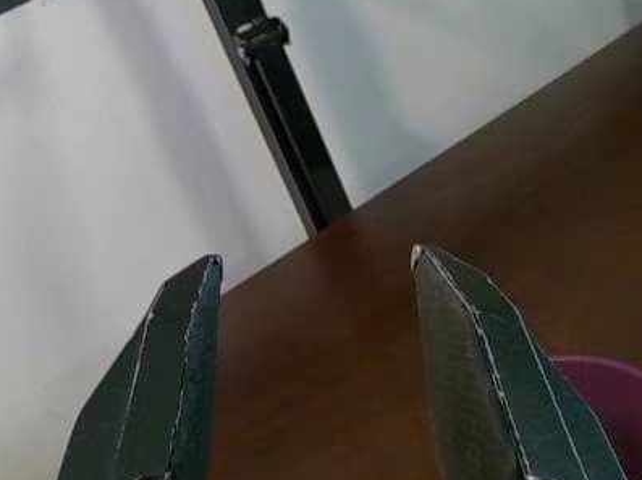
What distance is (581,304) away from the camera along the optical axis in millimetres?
450

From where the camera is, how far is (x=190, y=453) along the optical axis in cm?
7.5

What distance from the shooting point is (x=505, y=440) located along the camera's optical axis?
0.074 meters

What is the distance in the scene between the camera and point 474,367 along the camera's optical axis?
3.33 inches

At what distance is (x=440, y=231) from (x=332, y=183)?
0.673 ft

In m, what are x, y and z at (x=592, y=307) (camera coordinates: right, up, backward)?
(0.172, -0.042, -0.443)

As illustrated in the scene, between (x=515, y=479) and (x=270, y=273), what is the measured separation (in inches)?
22.10

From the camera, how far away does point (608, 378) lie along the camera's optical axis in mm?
302

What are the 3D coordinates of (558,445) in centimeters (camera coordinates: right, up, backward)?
(2.5, -2.1, -7.4)

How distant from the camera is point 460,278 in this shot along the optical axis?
9.7cm

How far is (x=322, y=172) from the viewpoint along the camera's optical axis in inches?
29.92

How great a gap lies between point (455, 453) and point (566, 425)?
0.064ft

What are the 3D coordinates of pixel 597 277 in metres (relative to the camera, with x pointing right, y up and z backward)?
(0.185, -0.024, -0.468)

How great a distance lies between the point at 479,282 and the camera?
95mm

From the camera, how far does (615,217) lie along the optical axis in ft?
1.706
